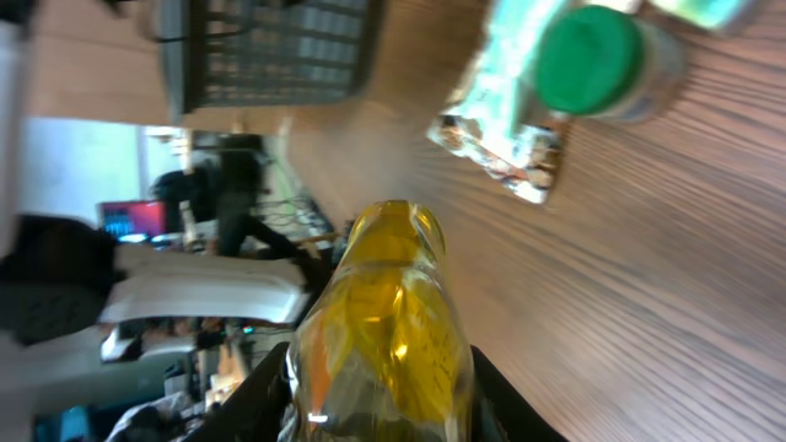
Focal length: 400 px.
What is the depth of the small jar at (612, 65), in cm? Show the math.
Real size ≈ 9.3 cm
Edge pixels: (540, 51), (681, 79)
Size in pixels = √((681 − 540)² + (79 − 51)²) = 144 px
Distance from the camera = focal length × real size ÷ size in pixels = 400 × 9.3 ÷ 144 = 25.8 cm
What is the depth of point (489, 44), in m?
0.366
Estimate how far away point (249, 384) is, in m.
0.072
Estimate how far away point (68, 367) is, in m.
3.270
